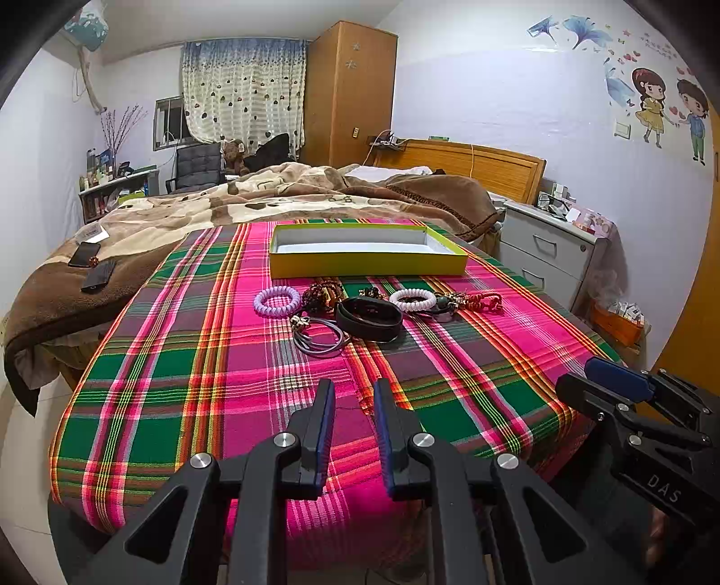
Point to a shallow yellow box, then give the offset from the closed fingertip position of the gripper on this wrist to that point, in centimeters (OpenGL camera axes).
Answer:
[366,263], offset (1.3, 10.1, -22.2)

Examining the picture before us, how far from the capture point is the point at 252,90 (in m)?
1.90

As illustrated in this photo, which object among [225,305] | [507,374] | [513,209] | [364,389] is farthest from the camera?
[513,209]

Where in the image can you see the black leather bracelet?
[369,318]

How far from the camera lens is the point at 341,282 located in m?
0.34

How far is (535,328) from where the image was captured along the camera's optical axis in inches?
11.28

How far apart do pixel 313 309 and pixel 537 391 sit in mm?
227

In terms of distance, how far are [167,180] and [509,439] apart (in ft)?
9.23

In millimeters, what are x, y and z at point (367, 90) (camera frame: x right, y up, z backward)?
(91, 1871, -1753)

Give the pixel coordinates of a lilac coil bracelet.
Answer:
(276, 302)

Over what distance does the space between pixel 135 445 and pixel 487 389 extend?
26.5 centimetres

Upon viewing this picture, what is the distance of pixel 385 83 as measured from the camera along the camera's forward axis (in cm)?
176.2

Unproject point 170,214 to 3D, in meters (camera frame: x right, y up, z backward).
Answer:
(-0.726, 0.388, -0.846)

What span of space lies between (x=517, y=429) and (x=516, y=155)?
1.52 meters

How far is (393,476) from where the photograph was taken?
0.224 feet

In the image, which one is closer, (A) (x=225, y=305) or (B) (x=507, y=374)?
(B) (x=507, y=374)

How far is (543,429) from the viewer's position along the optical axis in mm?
164

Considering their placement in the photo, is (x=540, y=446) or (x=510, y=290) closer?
(x=540, y=446)

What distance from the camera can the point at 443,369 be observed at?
8.63 inches

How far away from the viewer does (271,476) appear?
61 millimetres
